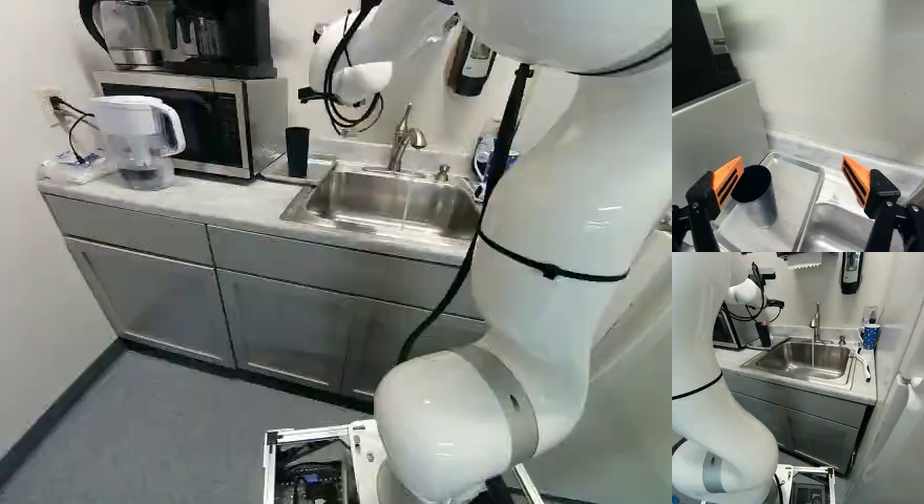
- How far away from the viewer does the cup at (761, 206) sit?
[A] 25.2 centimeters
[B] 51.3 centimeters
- [A]
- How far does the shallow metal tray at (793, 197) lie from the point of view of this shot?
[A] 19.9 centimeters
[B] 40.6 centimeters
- [B]
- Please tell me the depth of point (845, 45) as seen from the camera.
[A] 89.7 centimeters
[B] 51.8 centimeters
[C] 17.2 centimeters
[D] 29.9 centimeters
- [D]
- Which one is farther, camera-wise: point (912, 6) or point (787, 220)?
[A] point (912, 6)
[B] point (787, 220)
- [B]
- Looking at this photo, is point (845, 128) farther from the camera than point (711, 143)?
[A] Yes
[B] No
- [A]
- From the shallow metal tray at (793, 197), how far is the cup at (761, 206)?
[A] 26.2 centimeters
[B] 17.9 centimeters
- [B]
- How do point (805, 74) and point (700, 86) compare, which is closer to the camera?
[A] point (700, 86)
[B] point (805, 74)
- [A]
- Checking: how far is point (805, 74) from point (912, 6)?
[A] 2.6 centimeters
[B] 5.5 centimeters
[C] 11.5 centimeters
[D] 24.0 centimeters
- [D]
